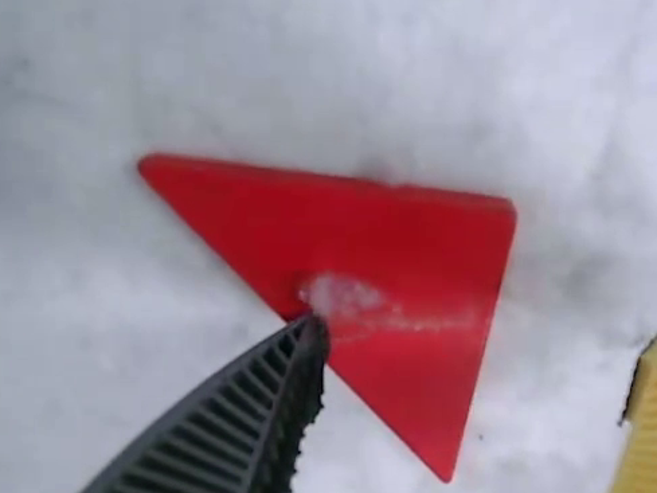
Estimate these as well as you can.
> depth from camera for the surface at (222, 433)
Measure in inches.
3.7 inches
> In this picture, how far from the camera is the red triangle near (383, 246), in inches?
4.4 inches
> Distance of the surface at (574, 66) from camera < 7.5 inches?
Yes
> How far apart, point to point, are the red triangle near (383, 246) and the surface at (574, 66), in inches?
1.8 inches
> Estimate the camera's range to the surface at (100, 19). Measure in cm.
10.2 centimeters
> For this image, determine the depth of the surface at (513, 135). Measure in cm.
10.3 centimeters
